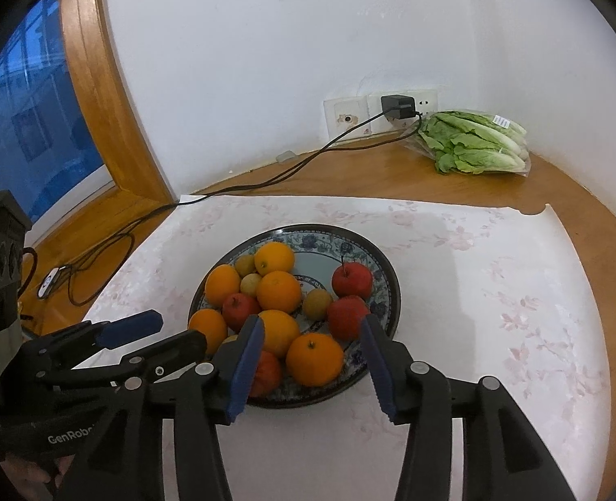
In this image, the depth of pixel (417, 281) is roughly 199 mm.
Given pixel (371, 153) and pixel (215, 255), the farther one from the lens is pixel (371, 153).
Judging by eye, pixel (501, 284) is 170 mm from the camera.
Pixel (280, 377) lies at roughly 136 mm from the camera.
